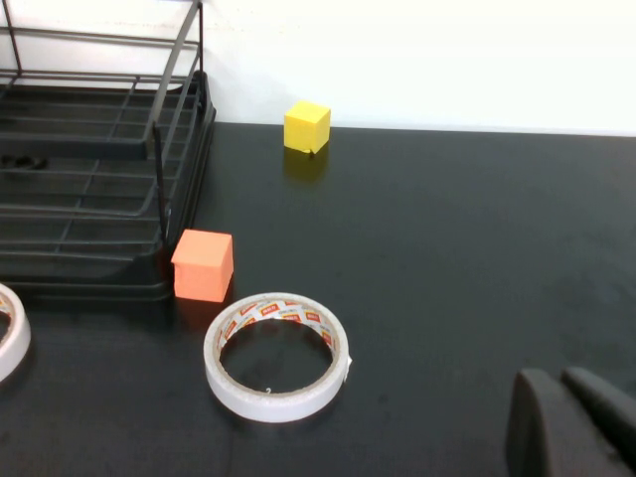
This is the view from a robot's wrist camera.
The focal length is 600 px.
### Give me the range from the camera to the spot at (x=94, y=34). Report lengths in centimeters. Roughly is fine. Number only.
62

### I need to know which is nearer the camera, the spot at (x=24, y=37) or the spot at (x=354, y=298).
spot at (x=354, y=298)

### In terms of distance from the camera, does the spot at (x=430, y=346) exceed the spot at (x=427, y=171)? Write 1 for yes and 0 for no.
0

